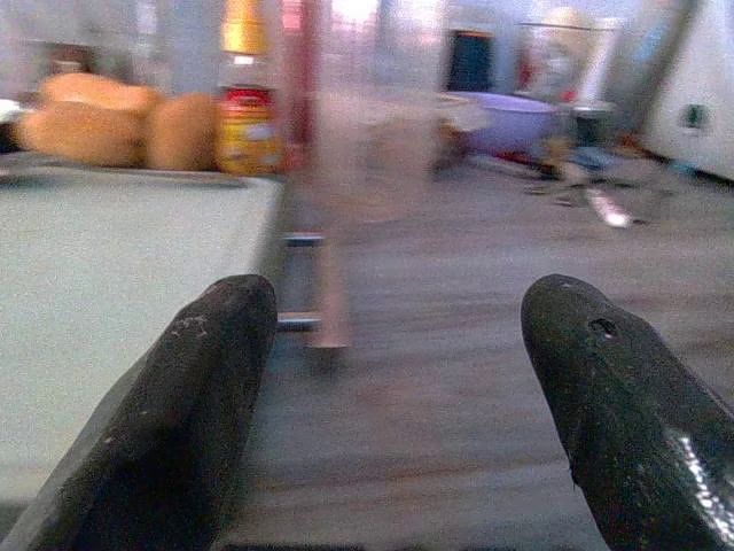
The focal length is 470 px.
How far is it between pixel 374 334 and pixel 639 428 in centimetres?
16.7

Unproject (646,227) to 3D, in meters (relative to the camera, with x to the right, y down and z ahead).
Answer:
(0.229, -0.041, 0.389)

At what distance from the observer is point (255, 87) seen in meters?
0.36

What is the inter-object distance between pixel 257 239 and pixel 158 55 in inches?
12.79

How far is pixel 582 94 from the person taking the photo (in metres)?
0.63

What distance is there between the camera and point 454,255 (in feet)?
1.02

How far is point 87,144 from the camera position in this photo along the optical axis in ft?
1.13

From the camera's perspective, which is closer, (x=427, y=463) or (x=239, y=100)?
(x=427, y=463)

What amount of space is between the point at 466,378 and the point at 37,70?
0.51 m

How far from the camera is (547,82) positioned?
0.63 meters

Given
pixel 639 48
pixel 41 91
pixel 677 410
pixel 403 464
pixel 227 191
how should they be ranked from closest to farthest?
pixel 677 410 → pixel 403 464 → pixel 227 191 → pixel 41 91 → pixel 639 48

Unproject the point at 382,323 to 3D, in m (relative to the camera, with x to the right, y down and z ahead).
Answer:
(0.005, 0.023, 0.233)

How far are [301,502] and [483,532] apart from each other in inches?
2.21

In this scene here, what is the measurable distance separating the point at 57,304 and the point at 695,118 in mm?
674

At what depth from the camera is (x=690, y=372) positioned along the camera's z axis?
2.58 inches

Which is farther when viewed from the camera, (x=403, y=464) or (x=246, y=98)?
(x=246, y=98)

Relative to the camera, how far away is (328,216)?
1.138 ft

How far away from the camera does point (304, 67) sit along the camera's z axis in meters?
0.33

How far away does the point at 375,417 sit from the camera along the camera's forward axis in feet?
0.58

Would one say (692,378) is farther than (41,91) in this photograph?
No

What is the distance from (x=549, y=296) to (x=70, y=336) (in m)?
0.17

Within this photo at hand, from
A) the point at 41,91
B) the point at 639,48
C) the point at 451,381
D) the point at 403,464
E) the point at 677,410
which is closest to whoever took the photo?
the point at 677,410

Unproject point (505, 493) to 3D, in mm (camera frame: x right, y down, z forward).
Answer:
(43, 71, 152)
